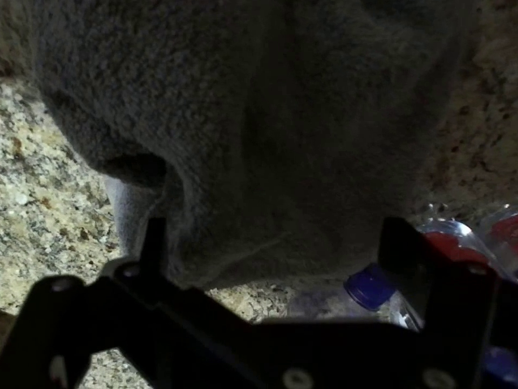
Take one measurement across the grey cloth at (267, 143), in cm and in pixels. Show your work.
True size ≈ 20.2 cm
Edges: (70, 143), (429, 143)
Size in the image = 429 - 70 = 359 px
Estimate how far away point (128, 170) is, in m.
0.205
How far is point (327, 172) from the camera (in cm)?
21.4
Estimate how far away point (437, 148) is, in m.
0.273
